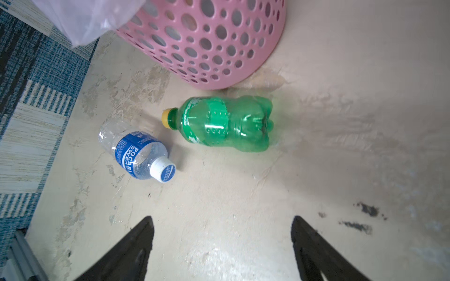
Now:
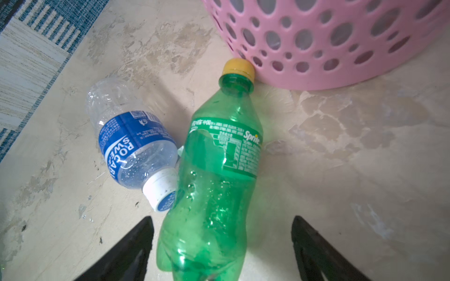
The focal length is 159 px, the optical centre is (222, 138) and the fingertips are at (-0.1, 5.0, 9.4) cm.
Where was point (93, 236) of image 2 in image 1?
[125, 230]
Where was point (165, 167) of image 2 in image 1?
[159, 156]
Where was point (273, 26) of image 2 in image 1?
[201, 61]
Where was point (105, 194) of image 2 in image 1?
[126, 200]
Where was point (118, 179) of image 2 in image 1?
[134, 172]
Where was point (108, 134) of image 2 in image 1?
[121, 148]
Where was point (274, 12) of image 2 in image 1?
[197, 55]
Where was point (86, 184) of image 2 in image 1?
[110, 200]
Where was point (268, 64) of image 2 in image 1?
[210, 78]
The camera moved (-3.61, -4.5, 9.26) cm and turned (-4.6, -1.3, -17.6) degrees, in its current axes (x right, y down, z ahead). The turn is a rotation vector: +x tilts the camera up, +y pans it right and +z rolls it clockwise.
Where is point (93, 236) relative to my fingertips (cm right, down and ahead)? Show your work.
Match in image 1: (125, 230)
Lens distortion: small
Without the rotation = (125, 230) rotated by (4.6, 1.3, 17.6) degrees = (113, 182)
Disparity in y = 182 - 236 = -54 px
Pixels from centre = 182 - 138 = 44 px
Depth = (focal length * move down - pixels from centre * move ahead) / disparity = (159 * (-4.5) - 44 * 9.26) / (-54) = (-715.5 - 407.44) / (-54) = -1122.94 / (-54) = 20.8 cm
Right of the camera ~ -17.0 cm
Down from the camera ~ 12.1 cm
Offset = (right, down, depth) - fingertips = (-17.0, 12.1, 20.8) - (-0.1, 5.0, 9.4) = (-16.9, 7.1, 11.4) cm
Between the fingers? no
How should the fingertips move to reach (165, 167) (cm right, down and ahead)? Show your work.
Match in image 1: (159, 156)
Lens distortion: small
Without the rotation = (159, 156) rotated by (4.6, 1.3, 17.6) degrees = (163, 124)
Disparity in y = 124 - 167 = -43 px
Pixels from centre = 124 - 138 = -14 px
Depth = (focal length * move down - pixels from centre * move ahead) / disparity = (159 * (-4.5) - (-14) * 9.26) / (-43) = (-715.5 - (-129.64)) / (-43) = -585.86 / (-43) = 13.6 cm
Right of the camera ~ -4.9 cm
Down from the camera ~ 2.3 cm
Offset = (right, down, depth) - fingertips = (-4.9, 2.3, 13.6) - (-0.1, 5.0, 9.4) = (-4.8, -2.7, 4.2) cm
Between the fingers? no
